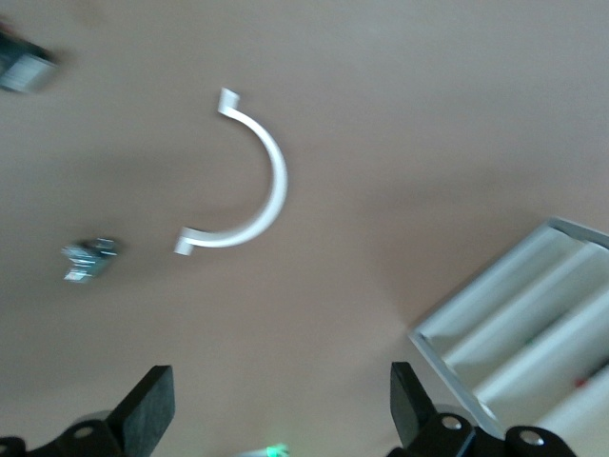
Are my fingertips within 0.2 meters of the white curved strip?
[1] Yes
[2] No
[2] No
